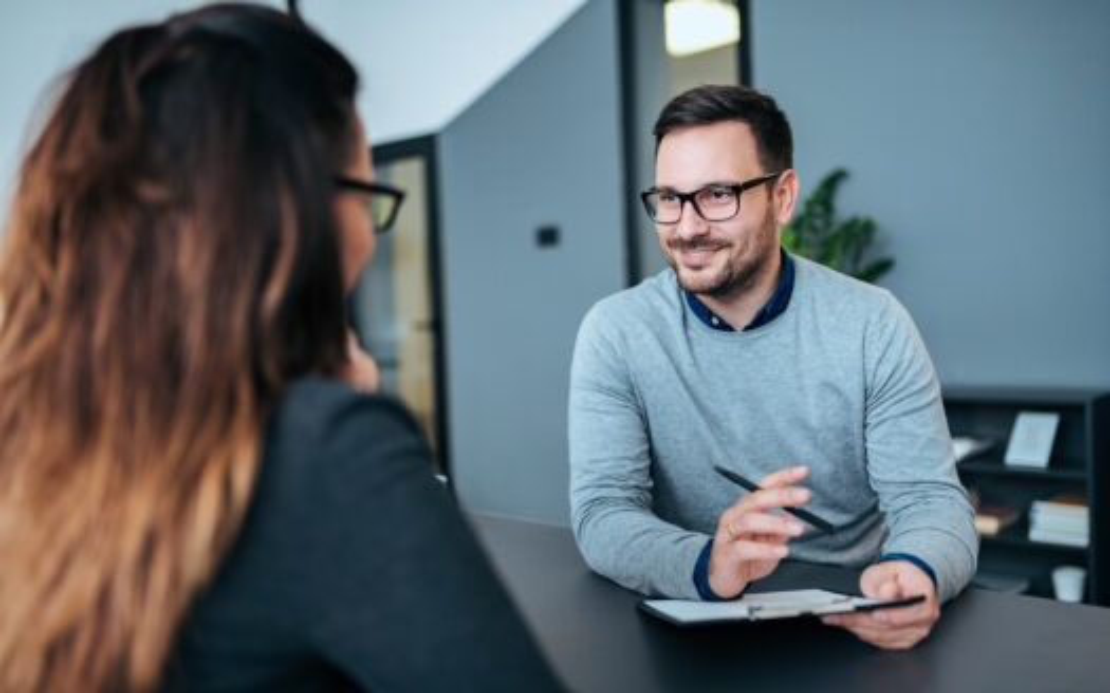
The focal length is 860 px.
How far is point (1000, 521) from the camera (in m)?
2.830
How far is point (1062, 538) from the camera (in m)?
2.689
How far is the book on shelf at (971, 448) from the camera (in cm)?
286.0
